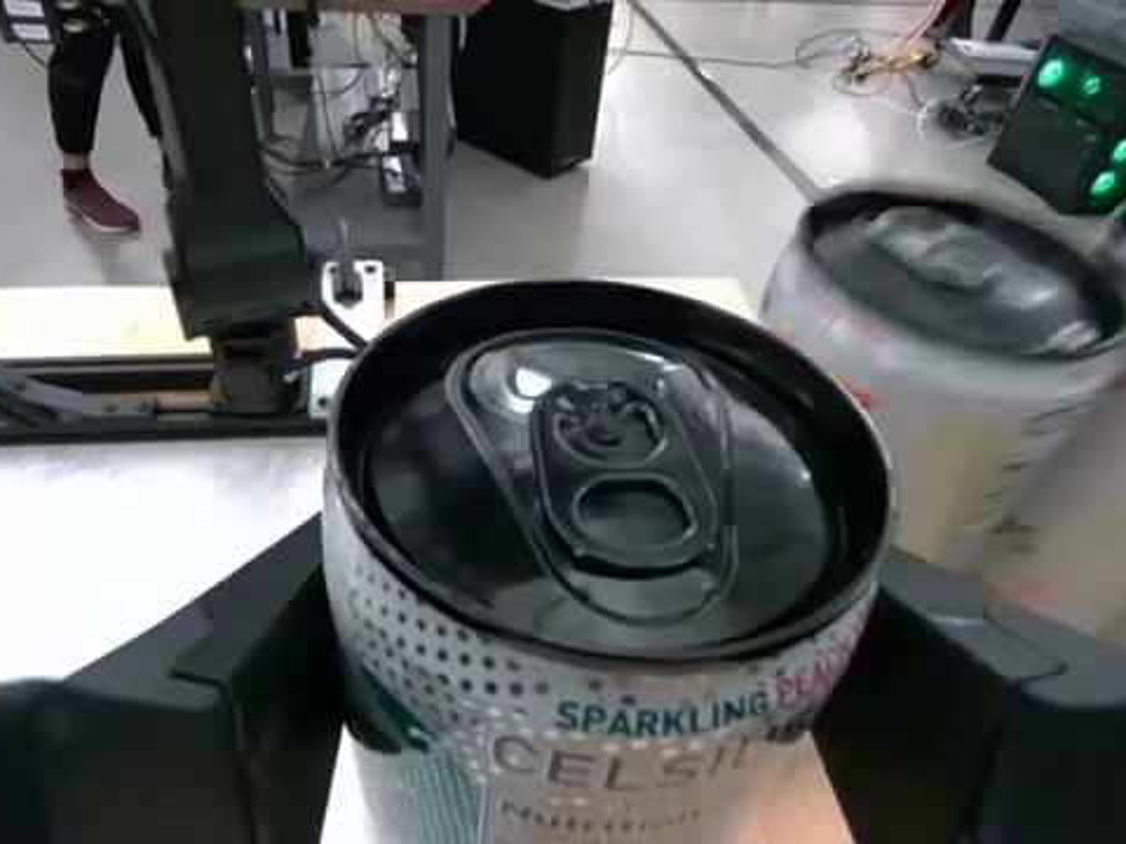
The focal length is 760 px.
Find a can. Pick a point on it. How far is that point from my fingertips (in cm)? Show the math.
Where the fingertips would meet: at (566, 547), depth: about 10.9 cm
Can: at (934, 296), depth: about 12.8 cm
Forward = object depth - fingertip depth = 12.8 - 10.9 = 1.9 cm
Right of the fingertips: about 6.5 cm
Down from the fingertips: about -3.9 cm
Total distance = sqrt(forward^2 + right^2 + down^2) = sqrt(1.9^2 + 6.5^2 + (-3.9)^2) = 7.8 cm
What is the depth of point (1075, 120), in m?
2.622
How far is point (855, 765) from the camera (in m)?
0.082
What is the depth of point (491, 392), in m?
0.086
